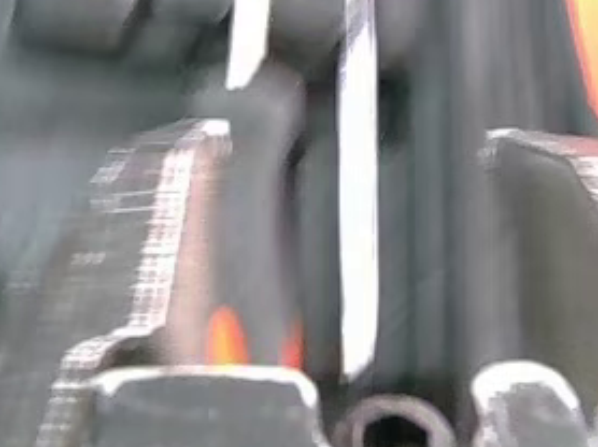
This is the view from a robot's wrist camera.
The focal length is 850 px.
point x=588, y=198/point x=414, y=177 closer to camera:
Point x=588, y=198.
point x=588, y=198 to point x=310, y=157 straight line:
4 inches.
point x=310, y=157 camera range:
7 inches.
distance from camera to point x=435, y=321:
7 inches.
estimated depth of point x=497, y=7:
7 inches.
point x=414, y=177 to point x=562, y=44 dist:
2 inches.
